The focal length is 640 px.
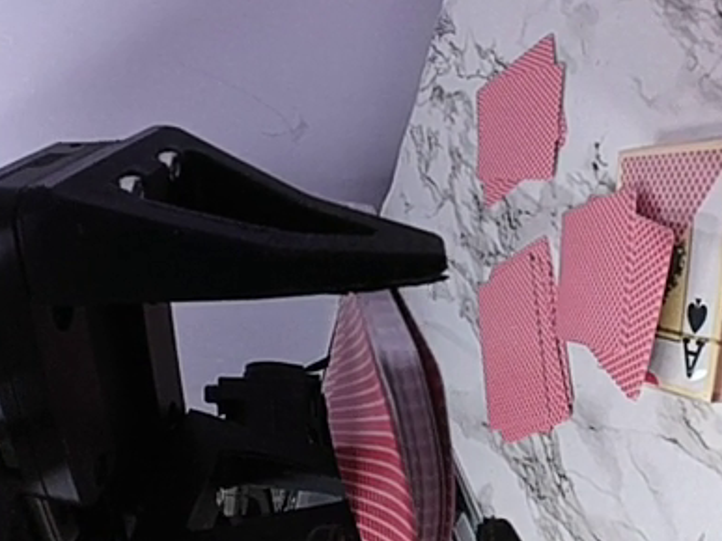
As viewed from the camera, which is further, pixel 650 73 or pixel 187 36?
pixel 187 36

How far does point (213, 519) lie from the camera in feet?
0.520

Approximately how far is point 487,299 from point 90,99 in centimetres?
37.4

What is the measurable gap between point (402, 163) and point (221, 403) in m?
0.252

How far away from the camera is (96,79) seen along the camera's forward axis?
0.500 metres

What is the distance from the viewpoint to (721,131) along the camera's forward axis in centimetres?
21.4

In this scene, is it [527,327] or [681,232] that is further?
[527,327]

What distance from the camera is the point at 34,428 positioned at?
0.117 metres

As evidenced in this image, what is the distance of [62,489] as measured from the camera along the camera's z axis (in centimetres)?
12.2

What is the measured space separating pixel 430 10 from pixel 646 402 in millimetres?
398

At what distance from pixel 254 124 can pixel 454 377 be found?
0.946 feet

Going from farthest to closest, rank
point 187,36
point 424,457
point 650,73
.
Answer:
point 187,36 → point 650,73 → point 424,457

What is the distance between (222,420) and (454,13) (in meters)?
0.377

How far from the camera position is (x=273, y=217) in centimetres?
14.3

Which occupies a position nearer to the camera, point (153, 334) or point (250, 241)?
point (250, 241)

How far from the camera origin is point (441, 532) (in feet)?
0.345

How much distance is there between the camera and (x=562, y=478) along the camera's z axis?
0.298 m

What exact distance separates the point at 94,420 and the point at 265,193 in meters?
0.063

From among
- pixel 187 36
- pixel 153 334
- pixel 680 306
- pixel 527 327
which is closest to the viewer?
pixel 153 334

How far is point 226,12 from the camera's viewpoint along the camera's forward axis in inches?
19.37

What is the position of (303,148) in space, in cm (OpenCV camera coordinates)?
(-5.4, -11.2, 58.2)

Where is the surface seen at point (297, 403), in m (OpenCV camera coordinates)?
(-0.043, 0.090, 0.427)

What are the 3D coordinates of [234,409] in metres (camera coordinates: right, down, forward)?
(-0.085, 0.093, 0.421)
